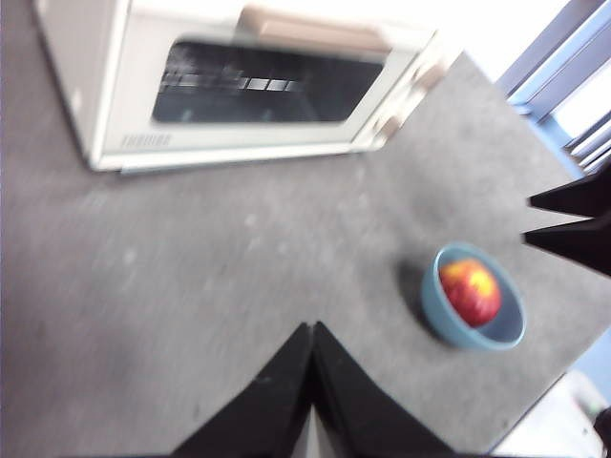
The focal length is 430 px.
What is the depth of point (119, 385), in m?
0.31
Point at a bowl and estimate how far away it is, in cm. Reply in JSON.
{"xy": [501, 333], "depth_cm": 47.4}
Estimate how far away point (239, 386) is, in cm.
34.7
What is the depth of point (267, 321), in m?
0.39
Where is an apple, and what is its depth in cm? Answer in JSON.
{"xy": [470, 285], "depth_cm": 45.2}
